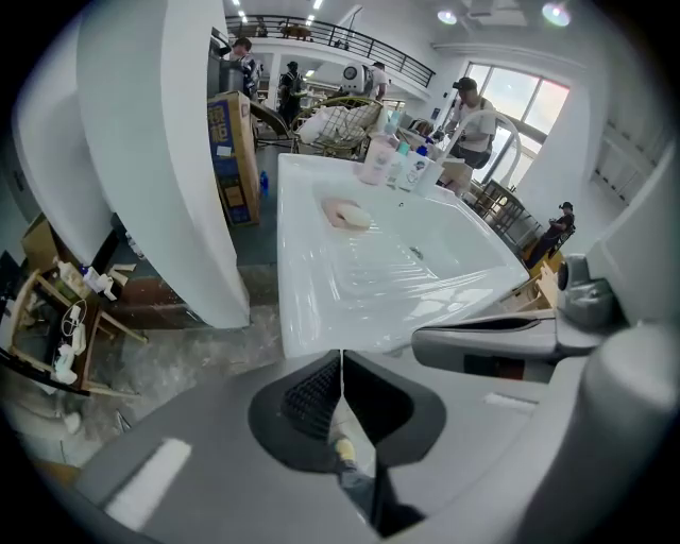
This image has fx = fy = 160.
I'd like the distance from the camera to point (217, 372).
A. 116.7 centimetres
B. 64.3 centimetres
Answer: B
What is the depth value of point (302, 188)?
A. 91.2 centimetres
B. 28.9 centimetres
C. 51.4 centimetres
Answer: B
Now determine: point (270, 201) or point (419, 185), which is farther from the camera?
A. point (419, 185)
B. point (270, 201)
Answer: B
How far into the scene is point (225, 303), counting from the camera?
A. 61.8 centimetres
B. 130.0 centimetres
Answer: A
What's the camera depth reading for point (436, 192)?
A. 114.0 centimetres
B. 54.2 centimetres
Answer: B
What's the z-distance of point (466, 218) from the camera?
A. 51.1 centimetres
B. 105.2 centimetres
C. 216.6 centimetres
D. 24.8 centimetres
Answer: A
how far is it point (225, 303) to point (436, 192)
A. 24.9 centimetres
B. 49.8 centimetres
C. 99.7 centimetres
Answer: C
